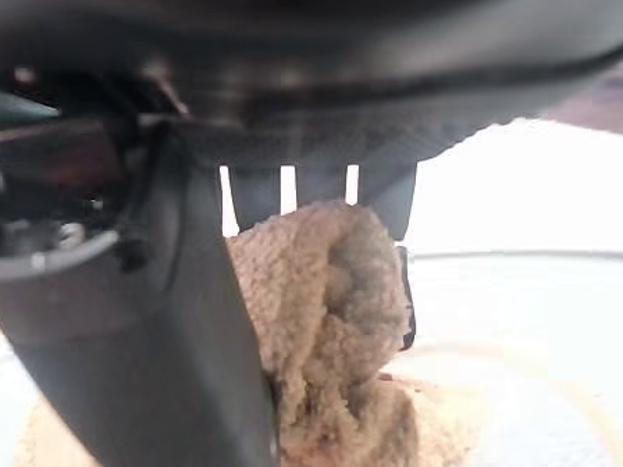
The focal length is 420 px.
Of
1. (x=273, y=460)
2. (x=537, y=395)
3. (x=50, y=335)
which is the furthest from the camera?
(x=537, y=395)

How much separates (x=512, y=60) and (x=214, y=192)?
1.66 inches

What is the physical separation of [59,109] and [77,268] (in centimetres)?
1.9

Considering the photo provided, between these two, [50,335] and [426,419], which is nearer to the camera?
[50,335]

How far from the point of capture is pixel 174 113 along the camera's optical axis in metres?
0.054

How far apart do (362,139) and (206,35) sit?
1.16 inches

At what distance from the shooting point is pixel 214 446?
0.064 meters

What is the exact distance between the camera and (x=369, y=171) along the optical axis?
10.2 centimetres

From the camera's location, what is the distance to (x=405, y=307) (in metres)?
0.087

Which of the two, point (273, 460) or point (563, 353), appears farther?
point (563, 353)

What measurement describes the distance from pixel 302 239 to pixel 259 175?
0.022 meters

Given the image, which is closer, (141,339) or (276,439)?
(141,339)

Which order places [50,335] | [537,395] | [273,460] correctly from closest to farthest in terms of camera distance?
[50,335], [273,460], [537,395]

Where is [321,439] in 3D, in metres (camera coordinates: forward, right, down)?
(0.079, 0.002, 0.041)

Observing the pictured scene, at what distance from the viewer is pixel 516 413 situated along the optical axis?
15.4 cm

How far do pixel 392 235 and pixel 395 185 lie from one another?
0.046 ft

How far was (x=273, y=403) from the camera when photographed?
76 mm

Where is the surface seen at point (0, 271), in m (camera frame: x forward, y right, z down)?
(0.047, -0.037, 0.004)

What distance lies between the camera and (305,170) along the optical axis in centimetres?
9.4

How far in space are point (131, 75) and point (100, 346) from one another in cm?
3.4

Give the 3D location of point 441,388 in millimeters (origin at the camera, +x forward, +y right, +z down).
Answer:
(95, 30, 36)

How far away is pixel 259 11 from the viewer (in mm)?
46

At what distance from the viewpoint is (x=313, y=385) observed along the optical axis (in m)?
0.080
